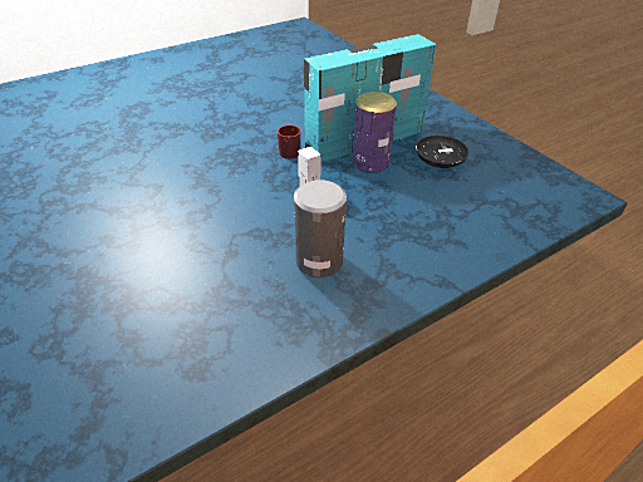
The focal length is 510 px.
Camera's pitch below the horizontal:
43°
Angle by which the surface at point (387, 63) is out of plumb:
1°
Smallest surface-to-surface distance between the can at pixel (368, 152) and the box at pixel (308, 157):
8.7 cm
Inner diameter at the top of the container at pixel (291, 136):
3.7 cm
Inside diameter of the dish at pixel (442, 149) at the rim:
9.0 cm
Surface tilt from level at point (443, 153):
0°
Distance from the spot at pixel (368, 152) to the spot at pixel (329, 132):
7.8 cm
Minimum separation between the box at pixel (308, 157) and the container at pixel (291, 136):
7.8 cm
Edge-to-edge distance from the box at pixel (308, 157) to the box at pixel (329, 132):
5.9 cm
